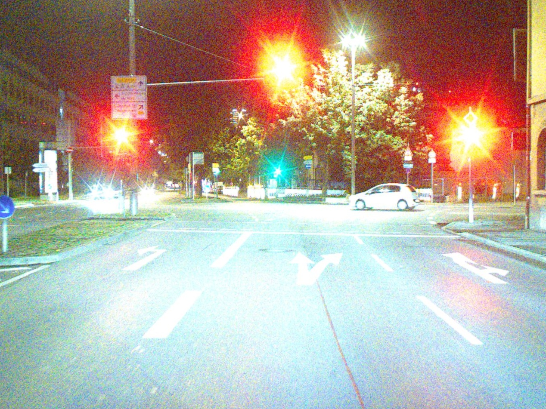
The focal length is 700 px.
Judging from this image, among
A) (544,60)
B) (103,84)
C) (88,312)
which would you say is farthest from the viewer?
(103,84)

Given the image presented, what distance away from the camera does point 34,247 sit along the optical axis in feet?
49.6

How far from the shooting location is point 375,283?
36.9 feet

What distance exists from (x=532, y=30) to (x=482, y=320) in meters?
16.2

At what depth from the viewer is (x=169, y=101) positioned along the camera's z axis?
29.7 meters

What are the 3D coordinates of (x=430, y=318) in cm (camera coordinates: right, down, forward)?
(189, 130, 833)

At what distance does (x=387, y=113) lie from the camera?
60.7 m

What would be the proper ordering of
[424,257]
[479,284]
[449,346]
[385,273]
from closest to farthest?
[449,346], [479,284], [385,273], [424,257]

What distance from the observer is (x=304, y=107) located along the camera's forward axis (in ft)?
190

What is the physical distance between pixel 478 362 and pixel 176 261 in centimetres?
870

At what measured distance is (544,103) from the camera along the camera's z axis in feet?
68.9

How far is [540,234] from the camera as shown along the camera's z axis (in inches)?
796

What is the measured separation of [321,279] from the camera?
38.4 ft

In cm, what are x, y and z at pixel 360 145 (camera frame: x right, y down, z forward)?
(768, -491, 6071)

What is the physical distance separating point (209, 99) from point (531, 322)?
7235 cm

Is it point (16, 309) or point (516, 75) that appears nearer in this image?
point (16, 309)

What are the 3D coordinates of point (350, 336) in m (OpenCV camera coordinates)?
(0.80, 1.30, 7.23)

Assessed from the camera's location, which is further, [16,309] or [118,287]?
[118,287]

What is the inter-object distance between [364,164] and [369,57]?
1103 centimetres

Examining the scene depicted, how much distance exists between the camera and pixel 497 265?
45.2 feet

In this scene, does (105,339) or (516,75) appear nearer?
(105,339)

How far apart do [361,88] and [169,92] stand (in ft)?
120

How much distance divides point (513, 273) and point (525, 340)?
5857mm
